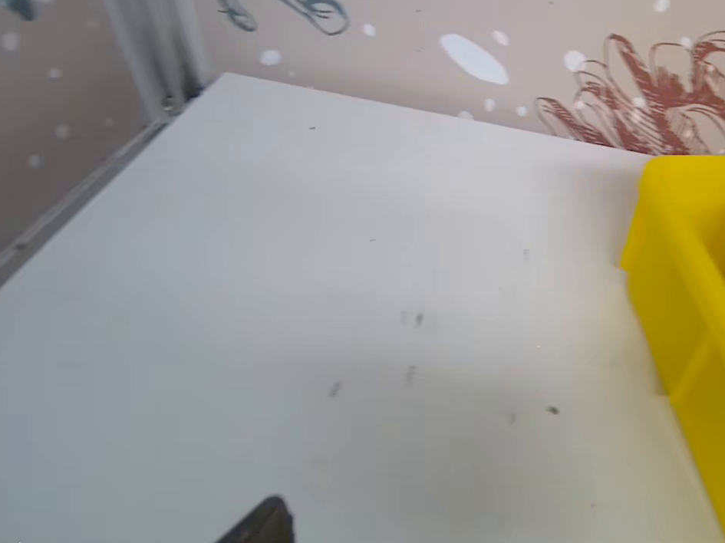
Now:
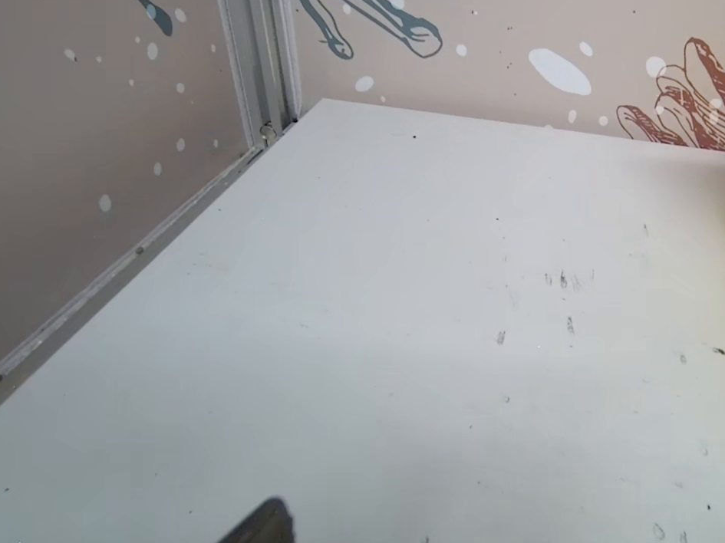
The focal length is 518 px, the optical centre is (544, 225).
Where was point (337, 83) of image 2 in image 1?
[242, 55]
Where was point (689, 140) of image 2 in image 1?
[611, 137]
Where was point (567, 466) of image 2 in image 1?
[359, 539]
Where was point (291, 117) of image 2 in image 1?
[195, 88]
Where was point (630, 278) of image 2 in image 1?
[490, 318]
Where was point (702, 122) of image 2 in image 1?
[624, 120]
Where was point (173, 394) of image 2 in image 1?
out of view
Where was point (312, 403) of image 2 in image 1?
[129, 462]
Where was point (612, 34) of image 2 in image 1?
[528, 25]
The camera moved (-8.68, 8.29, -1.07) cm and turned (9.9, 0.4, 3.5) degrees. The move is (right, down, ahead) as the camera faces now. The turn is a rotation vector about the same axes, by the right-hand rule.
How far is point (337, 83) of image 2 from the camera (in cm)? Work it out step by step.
Same point in image 1: (242, 55)
Lens distortion: small, but non-square pixels can throw off triangulation
Depth by eye ≈ 50.2 cm
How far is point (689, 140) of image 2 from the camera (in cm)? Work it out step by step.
Same point in image 1: (611, 137)
Lens distortion: small
Corrected for the turn = (611, 137) rotated by (-9.9, -0.4, -3.5) degrees = (604, 224)
Parallax in x = 604 − 689 = -85 px
Pixels from centre = 604 − 544 = 60 px
Depth = (focal length × move right − pixels from centre × move ahead) ÷ parallax = (518 × (-8.68) − 60 × (-1.07)) ÷ (-85) = (-4496.24 − (-64.2)) ÷ (-85) = -4432.04 ÷ (-85) = 52.1 cm
